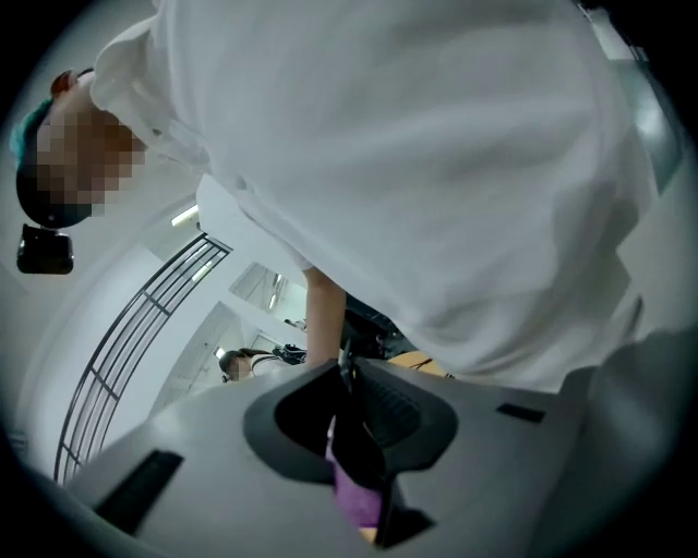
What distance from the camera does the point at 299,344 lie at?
2511mm

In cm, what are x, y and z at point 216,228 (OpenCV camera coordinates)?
(-252.0, -98.9, 259.9)

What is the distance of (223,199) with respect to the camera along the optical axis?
213.6 cm

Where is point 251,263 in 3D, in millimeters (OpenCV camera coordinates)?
(-1846, -315, 2892)

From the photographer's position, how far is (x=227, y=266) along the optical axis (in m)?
2.609

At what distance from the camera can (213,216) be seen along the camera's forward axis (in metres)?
2.408

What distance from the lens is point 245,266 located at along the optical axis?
9.176 feet

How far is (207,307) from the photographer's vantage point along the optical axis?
6.899 ft

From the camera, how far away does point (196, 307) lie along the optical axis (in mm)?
2007

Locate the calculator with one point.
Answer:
(351, 431)

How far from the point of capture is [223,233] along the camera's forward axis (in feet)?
8.749
